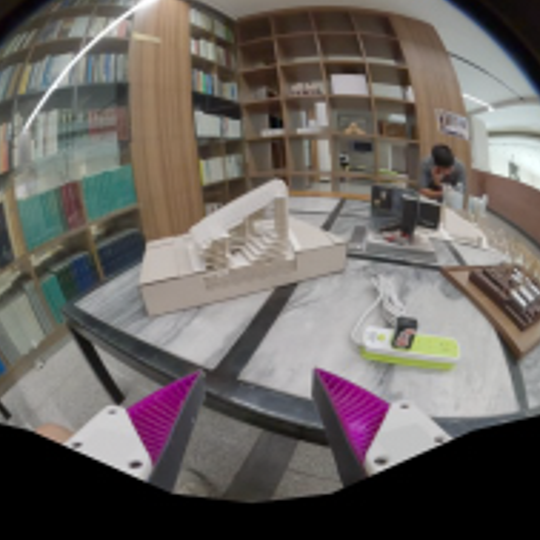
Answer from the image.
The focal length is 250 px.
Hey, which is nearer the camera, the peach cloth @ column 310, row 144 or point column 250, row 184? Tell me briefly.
No peach cloth in view, so I can't say.
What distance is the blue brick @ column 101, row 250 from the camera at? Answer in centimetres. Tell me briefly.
This photo doesn't show any blue brick.
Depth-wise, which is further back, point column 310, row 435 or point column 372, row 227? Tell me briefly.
I think point column 372, row 227.
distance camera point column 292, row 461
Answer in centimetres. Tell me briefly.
Roughly 56 centimeters from the viewpoint.
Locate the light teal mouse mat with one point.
I can't spot any light teal mouse mat.
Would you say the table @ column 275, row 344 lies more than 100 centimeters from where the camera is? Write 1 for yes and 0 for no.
0
